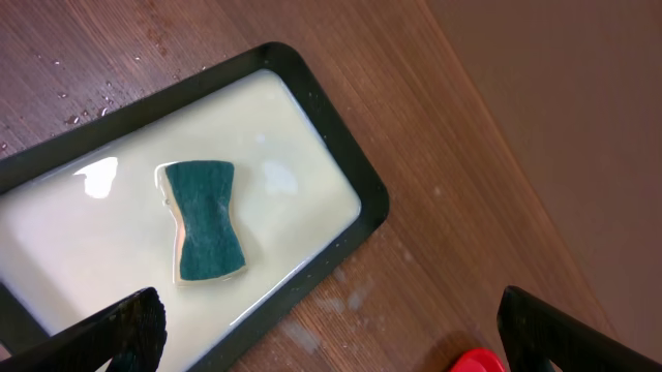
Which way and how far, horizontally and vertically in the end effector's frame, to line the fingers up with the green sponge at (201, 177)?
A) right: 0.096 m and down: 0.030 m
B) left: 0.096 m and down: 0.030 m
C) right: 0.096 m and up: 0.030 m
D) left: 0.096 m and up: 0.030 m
B) left: 0.096 m and down: 0.030 m
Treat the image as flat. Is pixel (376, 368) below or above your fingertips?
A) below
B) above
A) below
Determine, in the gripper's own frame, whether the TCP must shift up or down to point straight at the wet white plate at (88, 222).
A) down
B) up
A) down
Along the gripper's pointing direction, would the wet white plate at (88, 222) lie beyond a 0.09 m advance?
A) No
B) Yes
B) Yes
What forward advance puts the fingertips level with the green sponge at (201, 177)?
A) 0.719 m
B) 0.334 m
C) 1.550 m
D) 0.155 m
D) 0.155 m
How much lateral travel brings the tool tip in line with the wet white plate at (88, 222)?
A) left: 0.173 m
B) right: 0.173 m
A) left: 0.173 m
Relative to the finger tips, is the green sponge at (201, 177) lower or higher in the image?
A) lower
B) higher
B) higher
